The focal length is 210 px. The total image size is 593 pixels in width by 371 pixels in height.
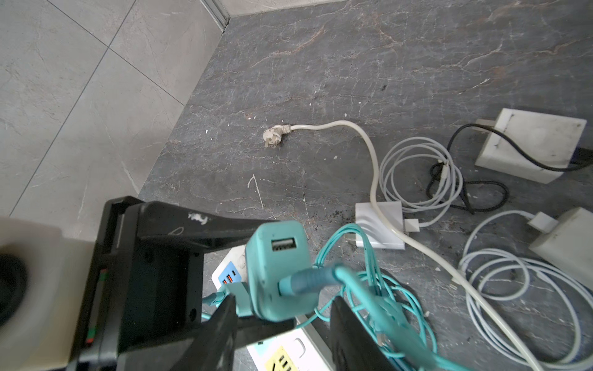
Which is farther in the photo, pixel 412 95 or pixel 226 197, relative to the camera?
pixel 226 197

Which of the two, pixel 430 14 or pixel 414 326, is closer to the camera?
pixel 414 326

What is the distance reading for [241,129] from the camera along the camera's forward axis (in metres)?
0.444

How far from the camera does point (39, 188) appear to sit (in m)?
0.485

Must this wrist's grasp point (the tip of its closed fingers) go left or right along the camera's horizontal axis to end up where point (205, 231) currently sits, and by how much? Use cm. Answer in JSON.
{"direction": "left", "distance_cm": 4.2}

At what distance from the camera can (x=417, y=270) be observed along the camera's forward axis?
0.232m

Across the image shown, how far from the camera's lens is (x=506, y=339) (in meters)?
0.187

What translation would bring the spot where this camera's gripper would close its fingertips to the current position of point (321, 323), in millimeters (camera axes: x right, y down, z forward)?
(50, 113, 168)

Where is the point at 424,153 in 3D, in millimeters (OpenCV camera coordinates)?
(172, -35, 253)

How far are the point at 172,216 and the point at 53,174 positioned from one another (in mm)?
619

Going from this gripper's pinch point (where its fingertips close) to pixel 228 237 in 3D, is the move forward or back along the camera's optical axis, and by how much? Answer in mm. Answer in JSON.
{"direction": "forward", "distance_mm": 36}

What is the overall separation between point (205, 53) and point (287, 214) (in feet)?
2.007

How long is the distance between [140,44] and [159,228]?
640 mm

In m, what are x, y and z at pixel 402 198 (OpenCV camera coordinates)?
(0.146, 0.016, 0.255)

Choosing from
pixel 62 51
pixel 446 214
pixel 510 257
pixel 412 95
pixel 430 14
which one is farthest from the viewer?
pixel 62 51

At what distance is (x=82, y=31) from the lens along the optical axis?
457 mm

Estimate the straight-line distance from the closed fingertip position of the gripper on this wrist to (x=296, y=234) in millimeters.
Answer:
30

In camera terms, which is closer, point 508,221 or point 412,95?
point 508,221

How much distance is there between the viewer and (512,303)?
0.192m

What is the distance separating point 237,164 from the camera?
0.418 m

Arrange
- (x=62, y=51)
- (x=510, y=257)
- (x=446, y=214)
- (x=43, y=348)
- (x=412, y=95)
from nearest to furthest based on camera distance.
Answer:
(x=43, y=348) < (x=510, y=257) < (x=446, y=214) < (x=412, y=95) < (x=62, y=51)

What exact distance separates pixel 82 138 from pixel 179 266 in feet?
1.912

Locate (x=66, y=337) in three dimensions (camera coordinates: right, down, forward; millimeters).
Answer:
(-98, 65, 94)

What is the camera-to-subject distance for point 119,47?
1.678 ft

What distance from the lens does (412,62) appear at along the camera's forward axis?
306 millimetres

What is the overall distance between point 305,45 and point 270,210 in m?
0.324

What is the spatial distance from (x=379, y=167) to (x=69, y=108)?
673mm
